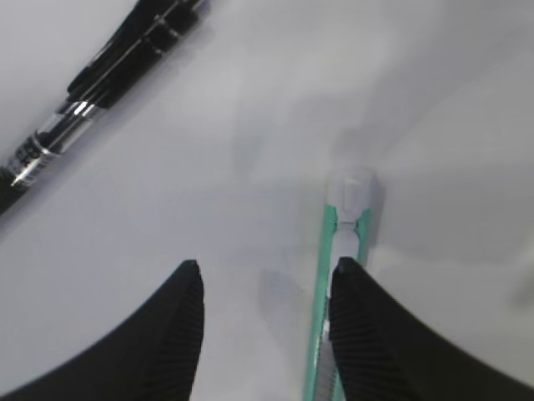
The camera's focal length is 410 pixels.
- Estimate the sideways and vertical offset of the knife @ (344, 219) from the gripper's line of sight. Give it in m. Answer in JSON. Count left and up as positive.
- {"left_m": -0.027, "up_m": 0.006}
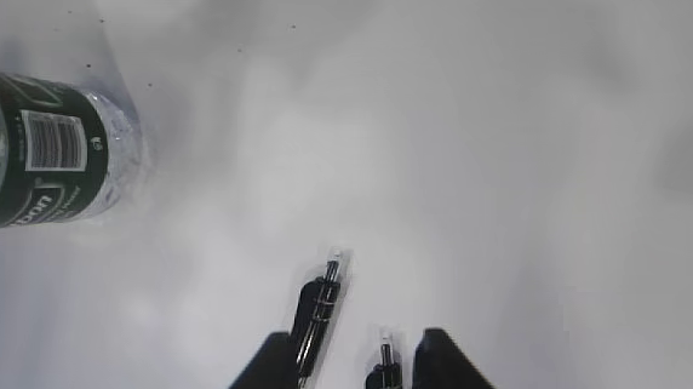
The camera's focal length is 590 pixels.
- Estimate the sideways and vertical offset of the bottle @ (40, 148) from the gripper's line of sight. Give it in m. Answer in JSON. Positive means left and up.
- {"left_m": 0.107, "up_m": 0.010}
